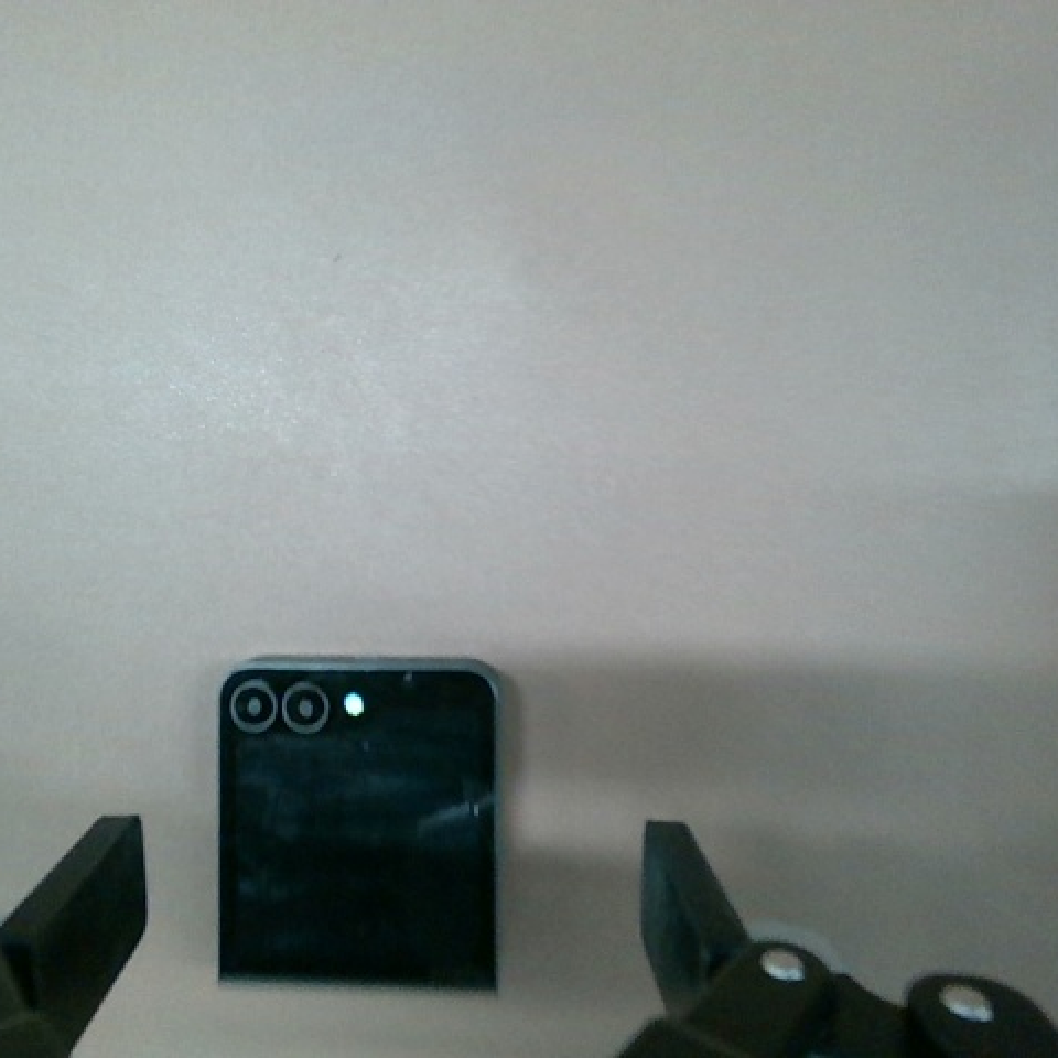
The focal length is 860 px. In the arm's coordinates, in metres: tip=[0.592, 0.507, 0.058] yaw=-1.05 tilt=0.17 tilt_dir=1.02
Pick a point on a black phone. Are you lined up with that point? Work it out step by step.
Black phone: pixel (358, 829)
Spot straight below the gripper: (429, 777)
Gap right in the picture ≈ -0.018 m
Gap up in the picture ≈ -0.014 m
Picture right, in the arm's axes = (cos(yaw), sin(yaw)) = (cos(-1.05), sin(-1.05)) = (0.498, -0.867)
Picture up, in the arm's axes = (-sin(yaw), cos(yaw)) = (0.867, 0.498)
Move = gap right · picture right + gap up · picture up = -0.018 · (0.498, -0.867) + (-0.014) · (0.867, 0.498) = (-0.021, 0.009) m
Goal = tip + move = (0.592, 0.507) + (-0.021, 0.009) = (0.571, 0.516) m
Length of the move = √((-0.021)² + 0.009²) = 0.023 m
Lined up (within 0.02 m)? 0.023 ≥ 0.02, so no
